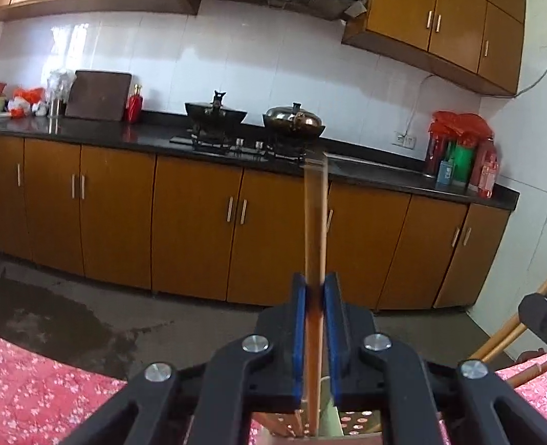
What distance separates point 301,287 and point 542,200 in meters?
1.885

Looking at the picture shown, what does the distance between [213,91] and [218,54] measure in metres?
0.231

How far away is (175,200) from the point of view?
4.367 feet

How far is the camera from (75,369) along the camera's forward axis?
33.8 cm

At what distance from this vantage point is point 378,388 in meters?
0.066

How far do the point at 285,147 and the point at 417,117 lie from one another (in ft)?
3.274

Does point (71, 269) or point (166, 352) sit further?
point (71, 269)

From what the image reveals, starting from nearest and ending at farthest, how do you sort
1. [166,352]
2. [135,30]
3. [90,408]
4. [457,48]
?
[90,408] → [166,352] → [457,48] → [135,30]

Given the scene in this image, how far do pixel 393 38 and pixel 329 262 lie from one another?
1200 millimetres

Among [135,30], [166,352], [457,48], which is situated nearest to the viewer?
[166,352]

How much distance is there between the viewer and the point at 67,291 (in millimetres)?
1368

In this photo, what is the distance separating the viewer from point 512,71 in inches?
55.19

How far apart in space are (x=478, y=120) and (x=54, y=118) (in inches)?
108.30

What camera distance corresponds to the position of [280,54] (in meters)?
1.665

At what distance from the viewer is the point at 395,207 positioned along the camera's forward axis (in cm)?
142.8

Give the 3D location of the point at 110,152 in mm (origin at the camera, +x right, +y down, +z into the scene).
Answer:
(-723, -293, 1227)

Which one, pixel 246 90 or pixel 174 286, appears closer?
pixel 174 286

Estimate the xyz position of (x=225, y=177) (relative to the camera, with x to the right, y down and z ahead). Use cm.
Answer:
(-20.4, -18.6, 131.6)

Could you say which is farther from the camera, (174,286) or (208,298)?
(208,298)

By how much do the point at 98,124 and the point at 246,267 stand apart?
1.130m

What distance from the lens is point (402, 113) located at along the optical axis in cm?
183.7

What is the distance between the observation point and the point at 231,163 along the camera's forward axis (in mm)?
1294

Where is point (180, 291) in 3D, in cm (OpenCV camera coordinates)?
(-46.7, 34.1, 150.1)
